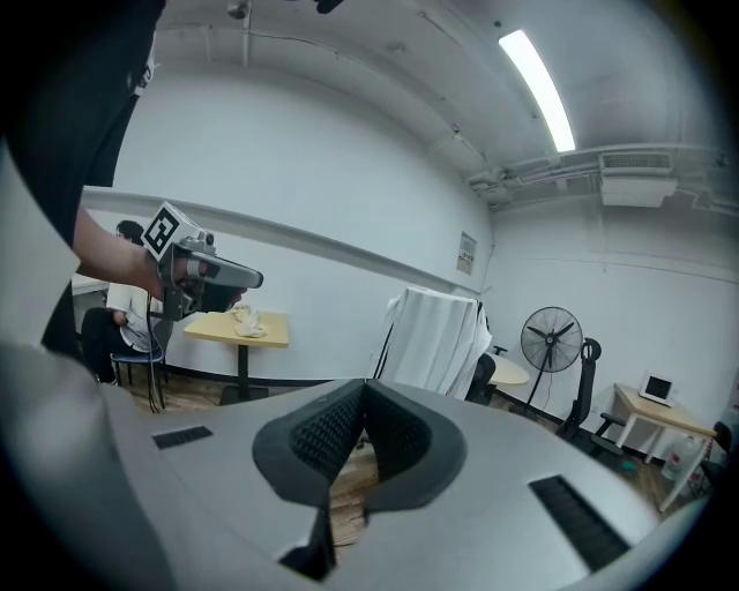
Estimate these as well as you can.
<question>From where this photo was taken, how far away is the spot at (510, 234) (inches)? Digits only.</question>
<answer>91.3</answer>
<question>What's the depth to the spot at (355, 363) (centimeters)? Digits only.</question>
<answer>185.3</answer>
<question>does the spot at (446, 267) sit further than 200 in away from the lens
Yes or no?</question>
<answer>No</answer>
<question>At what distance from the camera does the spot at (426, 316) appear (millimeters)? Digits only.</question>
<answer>592</answer>
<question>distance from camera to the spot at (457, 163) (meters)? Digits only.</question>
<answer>1.958</answer>
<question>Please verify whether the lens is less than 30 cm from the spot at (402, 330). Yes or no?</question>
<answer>No</answer>
